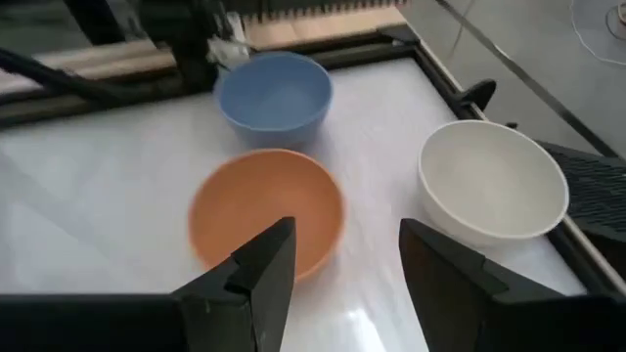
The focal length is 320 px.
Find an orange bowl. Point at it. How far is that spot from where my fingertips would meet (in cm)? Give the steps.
Where the fingertips would meet: pixel (349, 234), depth ≈ 10.9 cm
Orange bowl: pixel (272, 184), depth ≈ 37.0 cm
Forward = object depth - fingertip depth = 37.0 - 10.9 = 26.1 cm
Right of the fingertips ≈ -6.4 cm
Down from the fingertips ≈ -1.3 cm
Distance = √(forward² + right² + down²) = √(26.1² + (-6.4)² + (-1.3)²) = 26.9 cm
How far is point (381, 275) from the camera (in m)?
0.34
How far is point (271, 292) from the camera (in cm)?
7.4
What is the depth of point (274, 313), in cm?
7.8
